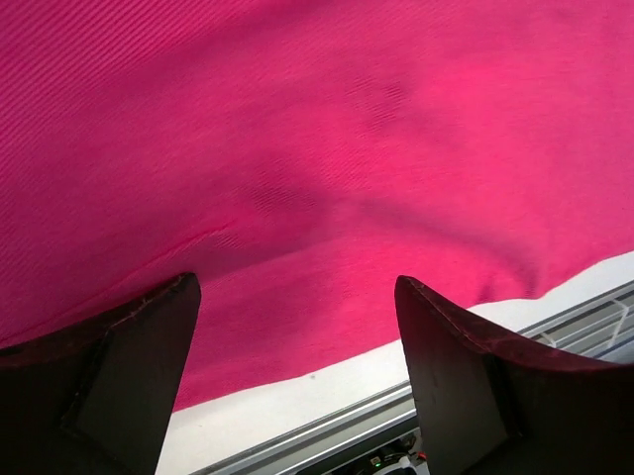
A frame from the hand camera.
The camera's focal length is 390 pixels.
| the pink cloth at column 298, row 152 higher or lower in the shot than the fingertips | higher |
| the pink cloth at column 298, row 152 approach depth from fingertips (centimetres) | 3.1 |
